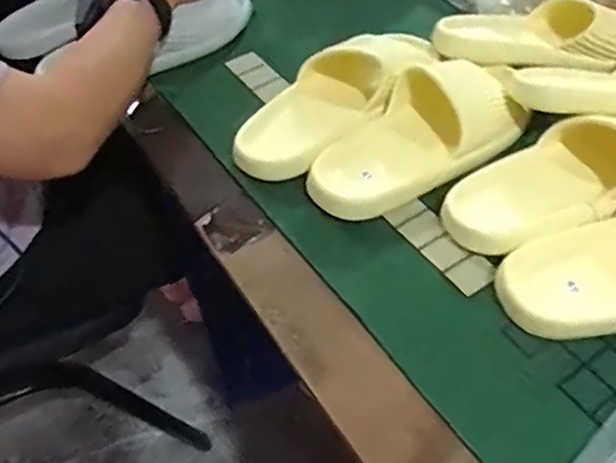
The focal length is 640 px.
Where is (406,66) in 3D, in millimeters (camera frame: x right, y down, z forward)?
(96, -160, 627)

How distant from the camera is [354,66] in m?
0.63

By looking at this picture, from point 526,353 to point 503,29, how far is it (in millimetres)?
387

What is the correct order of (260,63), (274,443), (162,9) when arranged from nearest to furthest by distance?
(162,9)
(260,63)
(274,443)

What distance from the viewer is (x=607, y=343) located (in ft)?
1.58

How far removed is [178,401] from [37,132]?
704 mm

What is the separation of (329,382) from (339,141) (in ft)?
0.76

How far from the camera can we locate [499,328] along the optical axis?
19.79 inches

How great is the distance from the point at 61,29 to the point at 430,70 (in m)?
0.43

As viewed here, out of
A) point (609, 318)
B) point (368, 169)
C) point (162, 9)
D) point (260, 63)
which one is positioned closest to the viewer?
point (609, 318)

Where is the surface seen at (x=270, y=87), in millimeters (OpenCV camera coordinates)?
(-41, -160, 714)

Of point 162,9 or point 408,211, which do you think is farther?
point 162,9

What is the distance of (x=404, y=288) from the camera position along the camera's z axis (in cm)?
53.6

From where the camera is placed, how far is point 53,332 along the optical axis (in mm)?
791

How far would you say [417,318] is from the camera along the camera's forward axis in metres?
0.52

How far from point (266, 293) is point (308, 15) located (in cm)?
41.0

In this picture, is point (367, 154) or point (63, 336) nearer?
point (367, 154)

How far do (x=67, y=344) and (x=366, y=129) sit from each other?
47.7 cm

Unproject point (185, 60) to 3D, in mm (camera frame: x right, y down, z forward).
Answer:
(-137, -191, 719)

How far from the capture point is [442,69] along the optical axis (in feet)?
2.01

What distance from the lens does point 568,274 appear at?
0.50 meters

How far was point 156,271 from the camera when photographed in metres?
0.82

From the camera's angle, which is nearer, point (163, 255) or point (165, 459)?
point (163, 255)
